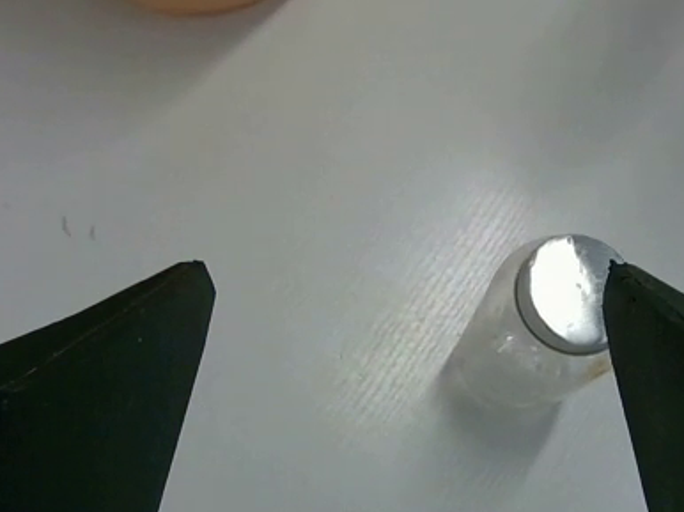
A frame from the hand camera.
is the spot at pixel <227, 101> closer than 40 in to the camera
Yes
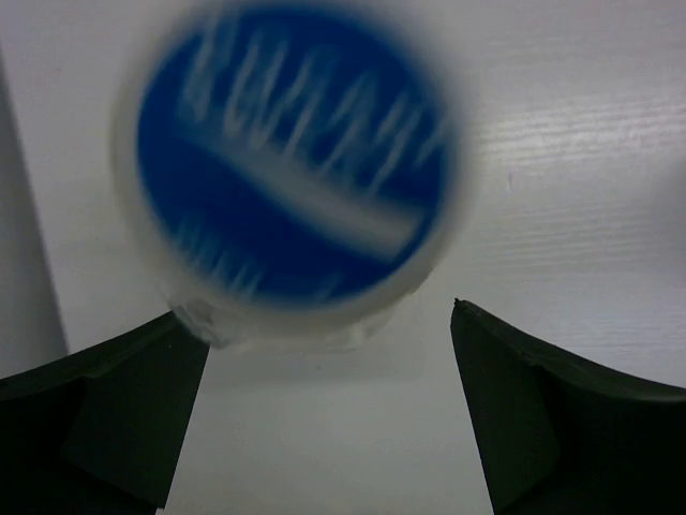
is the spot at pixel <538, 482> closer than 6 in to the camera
Yes
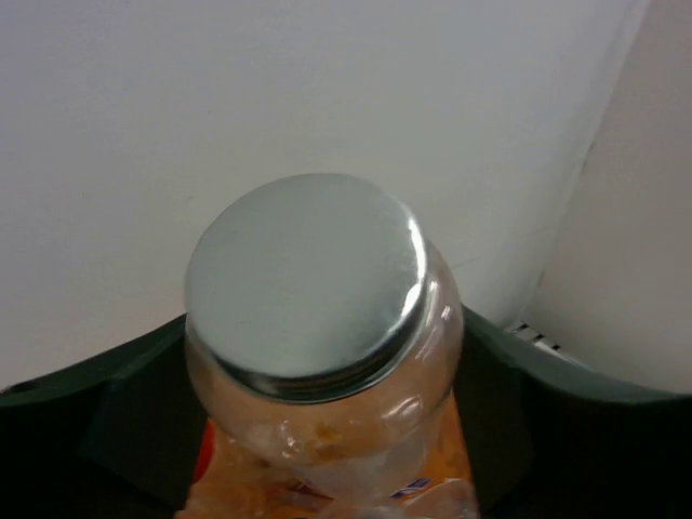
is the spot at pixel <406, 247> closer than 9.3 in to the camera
Yes
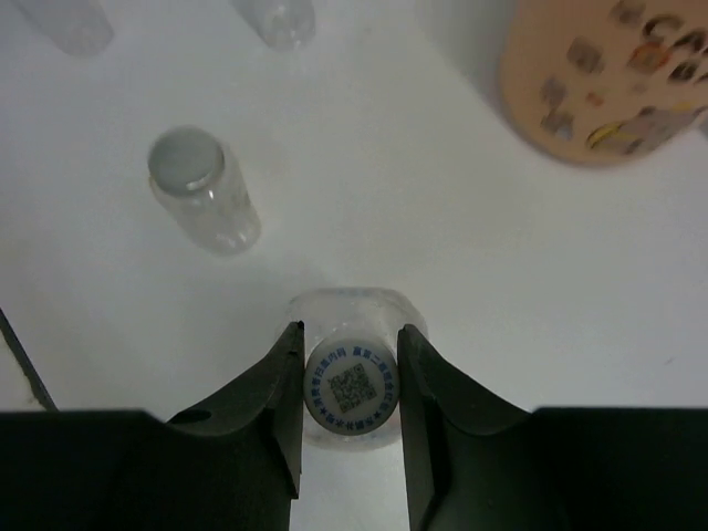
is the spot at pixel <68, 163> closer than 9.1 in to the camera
No
